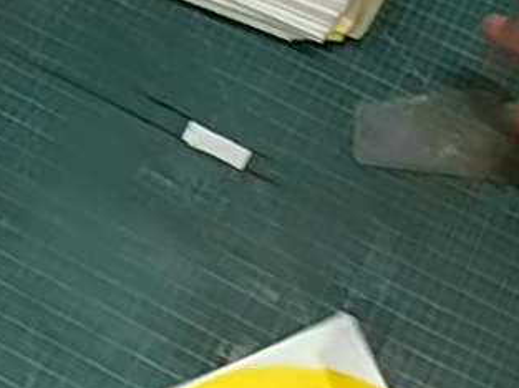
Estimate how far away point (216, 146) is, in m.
0.384
